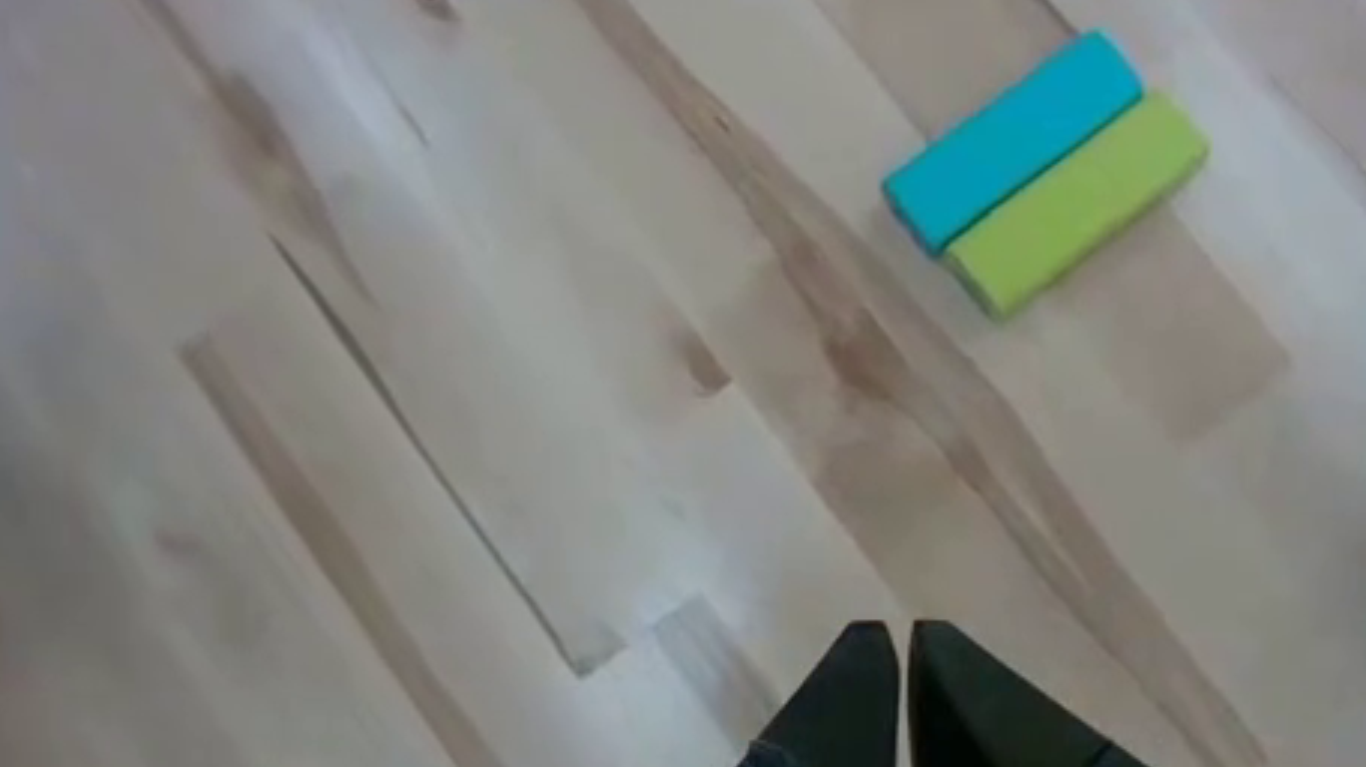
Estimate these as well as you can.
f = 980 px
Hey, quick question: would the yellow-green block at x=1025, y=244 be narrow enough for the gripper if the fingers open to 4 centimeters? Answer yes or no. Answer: yes
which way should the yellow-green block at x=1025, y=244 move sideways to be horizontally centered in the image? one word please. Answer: left
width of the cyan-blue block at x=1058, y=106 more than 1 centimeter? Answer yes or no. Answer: yes
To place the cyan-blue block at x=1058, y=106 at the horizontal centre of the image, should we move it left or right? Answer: left
